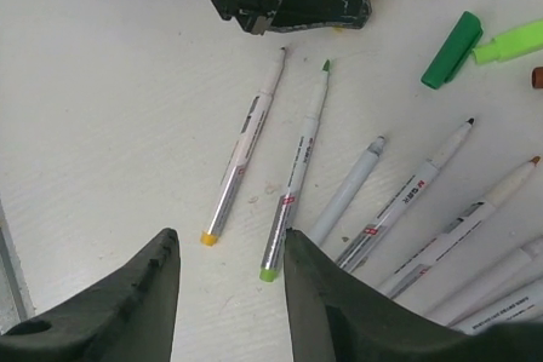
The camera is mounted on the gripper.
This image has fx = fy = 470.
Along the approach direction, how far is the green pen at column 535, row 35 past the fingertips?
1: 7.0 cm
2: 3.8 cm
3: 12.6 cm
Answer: 3
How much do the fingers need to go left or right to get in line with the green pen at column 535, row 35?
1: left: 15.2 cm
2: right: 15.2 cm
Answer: 2
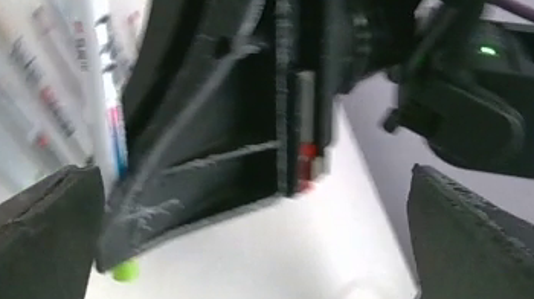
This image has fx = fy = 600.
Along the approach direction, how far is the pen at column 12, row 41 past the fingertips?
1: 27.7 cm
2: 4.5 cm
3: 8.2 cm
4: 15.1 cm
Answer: 4
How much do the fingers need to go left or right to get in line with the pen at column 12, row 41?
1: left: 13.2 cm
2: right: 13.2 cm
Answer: 1
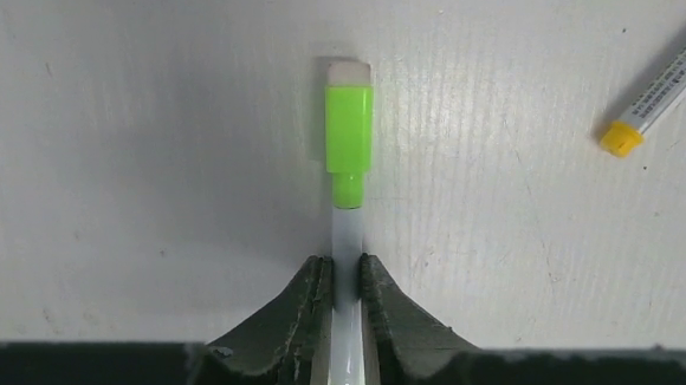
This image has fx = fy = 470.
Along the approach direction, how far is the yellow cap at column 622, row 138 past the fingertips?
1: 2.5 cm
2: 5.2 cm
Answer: 1
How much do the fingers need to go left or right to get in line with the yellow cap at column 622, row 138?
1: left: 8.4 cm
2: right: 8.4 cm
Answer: 2
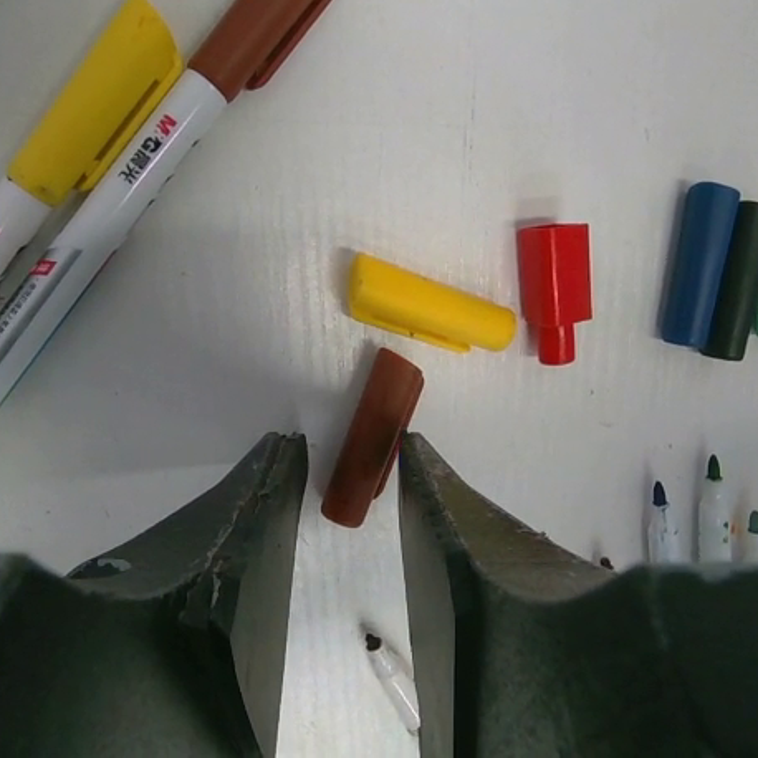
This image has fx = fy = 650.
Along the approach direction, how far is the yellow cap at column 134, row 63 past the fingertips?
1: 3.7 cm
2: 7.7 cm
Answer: 1
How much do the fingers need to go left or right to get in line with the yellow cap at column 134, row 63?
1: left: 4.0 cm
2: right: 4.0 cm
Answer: 1
